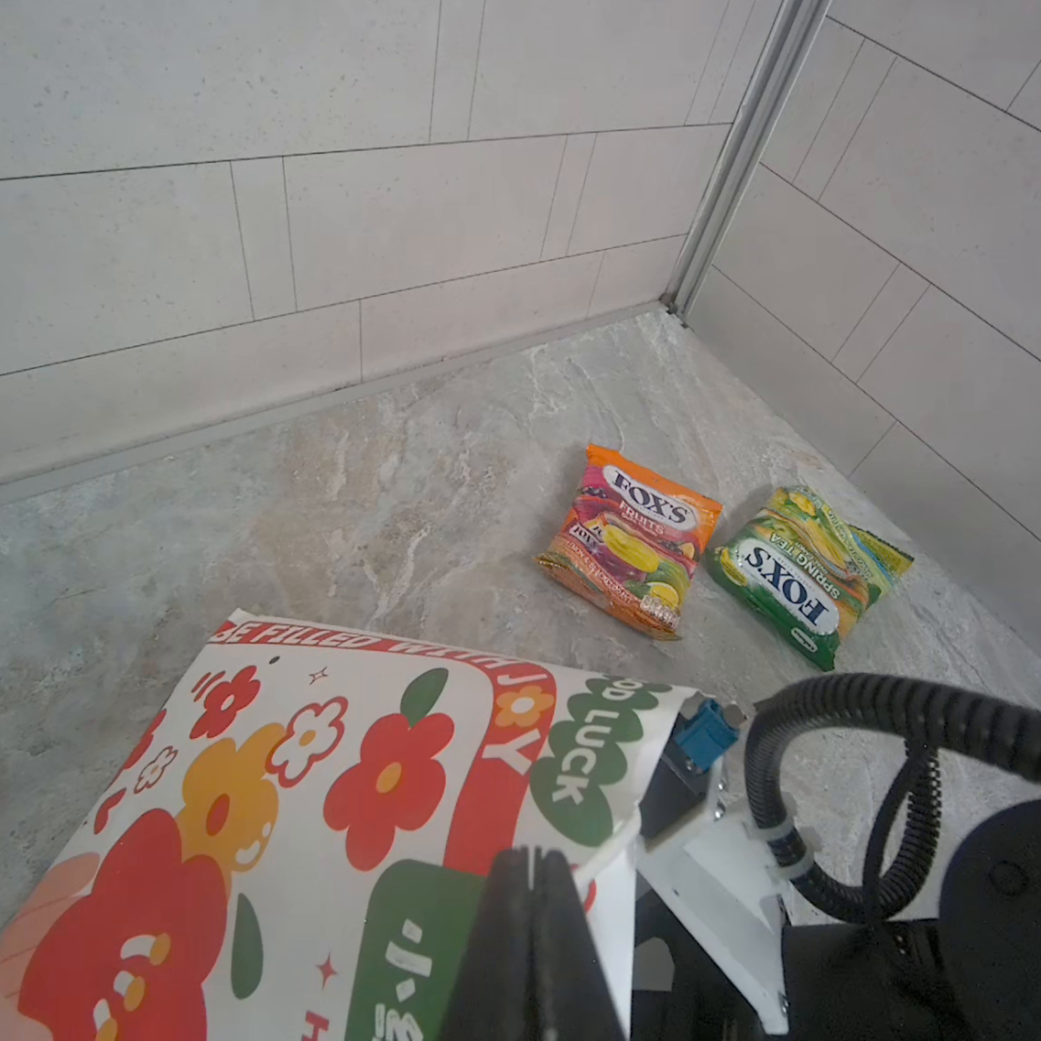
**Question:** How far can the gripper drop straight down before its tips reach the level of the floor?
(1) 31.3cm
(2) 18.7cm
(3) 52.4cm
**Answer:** 1

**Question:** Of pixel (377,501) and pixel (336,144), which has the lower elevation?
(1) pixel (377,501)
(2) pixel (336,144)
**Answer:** 1

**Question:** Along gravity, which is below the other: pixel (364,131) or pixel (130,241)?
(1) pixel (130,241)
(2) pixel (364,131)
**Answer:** 1

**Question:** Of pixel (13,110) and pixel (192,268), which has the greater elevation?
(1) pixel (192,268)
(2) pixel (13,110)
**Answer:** 2

